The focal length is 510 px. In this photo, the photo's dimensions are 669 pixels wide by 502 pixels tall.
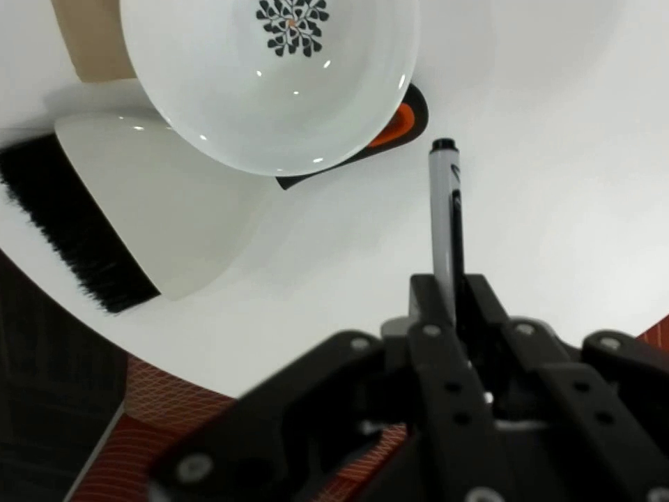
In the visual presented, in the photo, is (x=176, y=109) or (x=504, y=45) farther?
(x=504, y=45)

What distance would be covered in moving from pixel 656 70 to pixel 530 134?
7.7 centimetres

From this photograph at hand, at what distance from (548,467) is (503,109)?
0.273 metres

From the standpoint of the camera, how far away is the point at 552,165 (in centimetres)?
33.2

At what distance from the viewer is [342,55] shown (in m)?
0.303

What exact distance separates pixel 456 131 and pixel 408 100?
4.1 cm

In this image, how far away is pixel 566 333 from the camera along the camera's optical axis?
15.80 inches

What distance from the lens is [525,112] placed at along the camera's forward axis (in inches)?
12.47

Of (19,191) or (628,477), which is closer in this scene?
(628,477)

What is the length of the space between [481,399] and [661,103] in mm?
298

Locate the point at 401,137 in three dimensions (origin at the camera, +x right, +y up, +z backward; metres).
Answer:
(0.042, 0.071, -0.317)

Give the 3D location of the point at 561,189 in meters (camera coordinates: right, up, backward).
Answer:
(0.153, 0.041, -0.340)

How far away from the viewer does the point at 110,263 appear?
0.365 m

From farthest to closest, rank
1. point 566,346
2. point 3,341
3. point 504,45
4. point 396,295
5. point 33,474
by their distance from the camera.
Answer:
point 33,474 → point 3,341 → point 396,295 → point 504,45 → point 566,346

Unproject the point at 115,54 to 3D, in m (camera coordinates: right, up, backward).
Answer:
(-0.132, 0.119, -0.315)

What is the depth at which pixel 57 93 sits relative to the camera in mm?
334

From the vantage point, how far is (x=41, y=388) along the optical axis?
151.7cm

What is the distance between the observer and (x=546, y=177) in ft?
1.105

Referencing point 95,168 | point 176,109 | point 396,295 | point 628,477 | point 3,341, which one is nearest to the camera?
point 628,477

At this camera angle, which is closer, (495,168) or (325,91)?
(325,91)

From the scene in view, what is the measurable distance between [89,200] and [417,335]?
28.8 centimetres

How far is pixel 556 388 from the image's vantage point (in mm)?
95

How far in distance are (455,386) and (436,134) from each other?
0.257 meters
